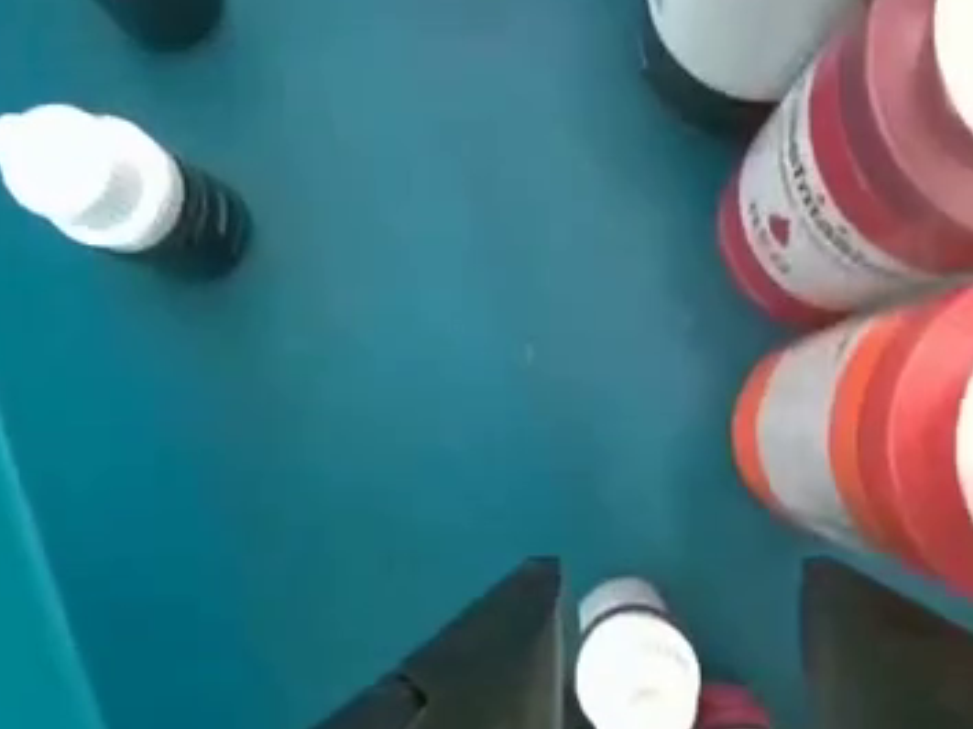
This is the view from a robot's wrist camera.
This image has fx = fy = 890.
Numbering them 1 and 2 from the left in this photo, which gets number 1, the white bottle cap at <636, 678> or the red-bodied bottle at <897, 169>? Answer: the white bottle cap
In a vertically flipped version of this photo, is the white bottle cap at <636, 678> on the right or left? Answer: right
